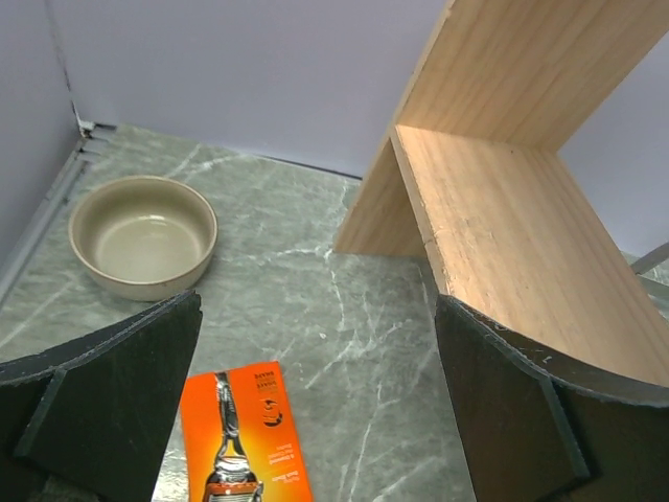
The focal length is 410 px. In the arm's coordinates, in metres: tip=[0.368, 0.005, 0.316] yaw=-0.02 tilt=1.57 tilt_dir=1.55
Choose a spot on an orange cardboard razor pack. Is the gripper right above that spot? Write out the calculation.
Orange cardboard razor pack: pixel (240, 434)
Where the gripper would land: (235, 466)
Gap right in the image ~ 0.001 m
Gap up in the image ~ 0.027 m
Image right, in the arm's axes = (cos(yaw), sin(yaw)) = (cos(-0.02), sin(-0.02)) = (1.000, -0.020)
Image up, in the arm's axes = (-sin(yaw), cos(yaw)) = (0.020, 1.000)
Move = gap right * image right + gap up * image up = 0.001 * (1.000, -0.020) + 0.027 * (0.020, 1.000) = (0.002, 0.027) m
Goal = tip + move = (0.368, 0.005) + (0.002, 0.027) = (0.370, 0.032) m
Length of the move = sqrt(0.002**2 + 0.027**2) = 0.027 m
Lined up (within 0.02 m)? 0.027 >= 0.02, so no
